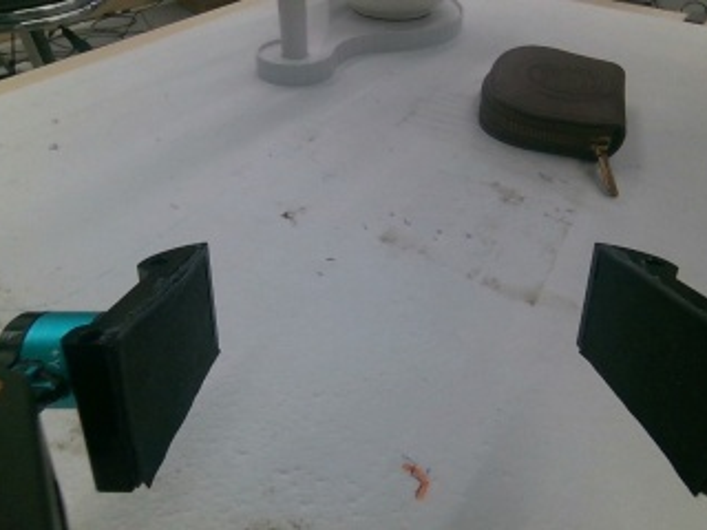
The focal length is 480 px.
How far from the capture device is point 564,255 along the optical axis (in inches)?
8.73

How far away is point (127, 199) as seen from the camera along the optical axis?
243 millimetres

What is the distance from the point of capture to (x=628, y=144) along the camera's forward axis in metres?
0.300

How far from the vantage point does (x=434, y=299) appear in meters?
0.199

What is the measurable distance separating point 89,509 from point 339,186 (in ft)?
0.581

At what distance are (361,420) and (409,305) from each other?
0.180 feet

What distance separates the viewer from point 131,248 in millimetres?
217

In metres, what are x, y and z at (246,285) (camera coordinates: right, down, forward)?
(-0.045, 0.009, 0.201)

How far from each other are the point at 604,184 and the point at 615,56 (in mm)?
223

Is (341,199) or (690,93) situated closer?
(341,199)

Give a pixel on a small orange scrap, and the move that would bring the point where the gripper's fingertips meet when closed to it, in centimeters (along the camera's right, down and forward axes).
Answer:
(418, 478), offset (1.0, 5.7, 3.1)

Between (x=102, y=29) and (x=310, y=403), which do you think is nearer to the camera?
(x=310, y=403)

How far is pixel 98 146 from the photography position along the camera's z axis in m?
0.280

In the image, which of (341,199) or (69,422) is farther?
(341,199)

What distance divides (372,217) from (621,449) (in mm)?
141

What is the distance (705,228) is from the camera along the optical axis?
0.240m

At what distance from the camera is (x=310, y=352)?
0.178 meters

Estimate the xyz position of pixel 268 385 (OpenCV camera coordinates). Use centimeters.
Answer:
(-3.0, 4.2, 16.7)
